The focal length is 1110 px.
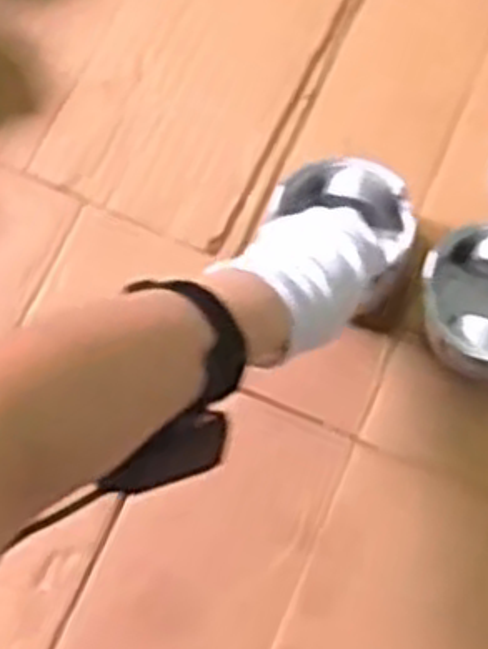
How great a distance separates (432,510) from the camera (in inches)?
29.78

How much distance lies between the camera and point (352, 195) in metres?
0.735

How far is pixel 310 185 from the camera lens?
0.745m

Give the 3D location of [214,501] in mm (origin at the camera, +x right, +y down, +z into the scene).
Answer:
(-19, 117, 771)

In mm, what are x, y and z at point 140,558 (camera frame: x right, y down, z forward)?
(-67, 153, 767)

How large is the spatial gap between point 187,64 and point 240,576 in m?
0.375

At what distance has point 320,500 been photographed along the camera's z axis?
766 millimetres

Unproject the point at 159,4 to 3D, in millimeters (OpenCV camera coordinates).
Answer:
(-67, -250, 858)

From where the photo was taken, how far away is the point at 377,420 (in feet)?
2.540

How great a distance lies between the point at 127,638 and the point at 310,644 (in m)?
0.119

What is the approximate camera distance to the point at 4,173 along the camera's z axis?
84.0 centimetres

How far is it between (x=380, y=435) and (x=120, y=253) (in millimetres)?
227

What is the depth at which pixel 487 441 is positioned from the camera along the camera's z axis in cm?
76.1

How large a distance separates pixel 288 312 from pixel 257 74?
11.97 inches

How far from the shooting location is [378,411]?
775mm

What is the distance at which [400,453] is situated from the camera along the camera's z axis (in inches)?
30.25

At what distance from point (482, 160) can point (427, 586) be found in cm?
30.2

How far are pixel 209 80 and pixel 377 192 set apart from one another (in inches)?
7.17
